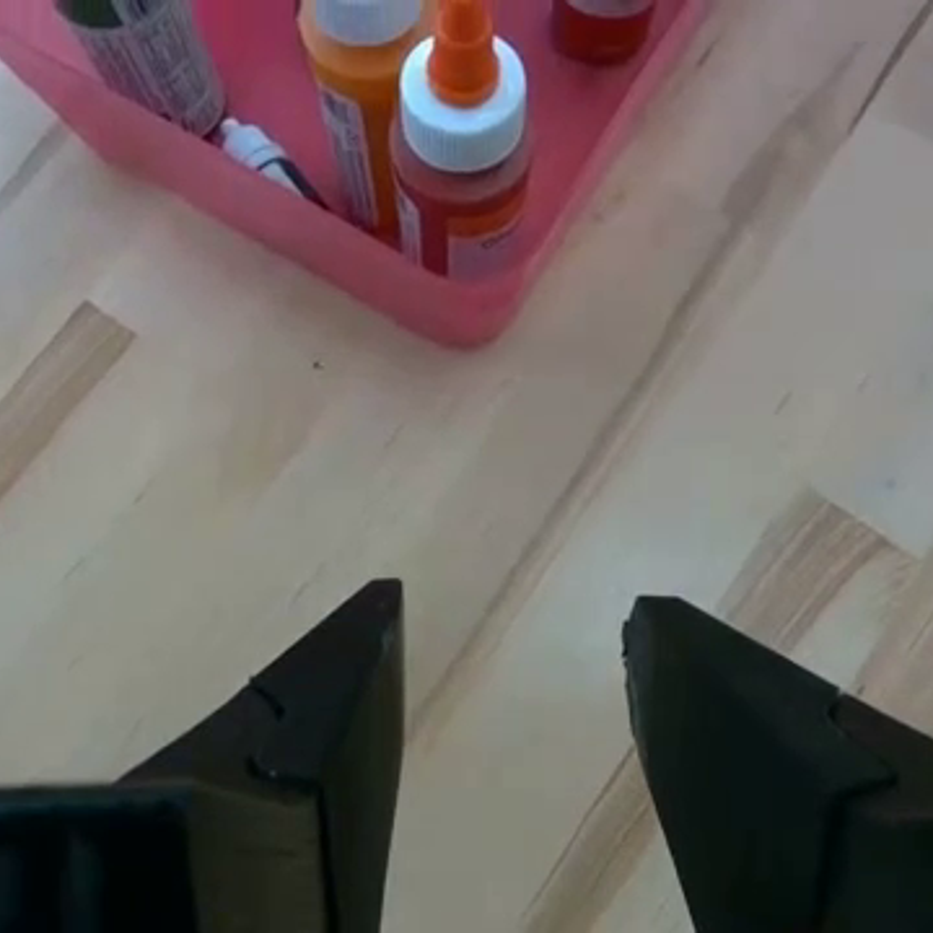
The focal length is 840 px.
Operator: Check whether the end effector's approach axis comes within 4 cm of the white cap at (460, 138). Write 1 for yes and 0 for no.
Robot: 0
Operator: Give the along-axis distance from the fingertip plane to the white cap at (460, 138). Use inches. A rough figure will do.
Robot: 4
